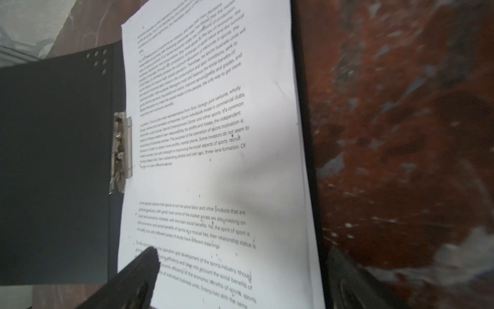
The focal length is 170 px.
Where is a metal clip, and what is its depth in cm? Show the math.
Location: (121, 149)
Edge pixels: (120, 191), (124, 111)
Size in pixels = √((124 − 120)² + (191 − 111)²) = 80 px
Physical size ≈ 9.2 cm
Depth = focal length × physical size / size in pixels = 170 × 9.2 / 80 = 19.5 cm
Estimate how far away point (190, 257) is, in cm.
14.7
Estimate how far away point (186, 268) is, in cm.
14.9
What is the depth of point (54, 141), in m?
0.237
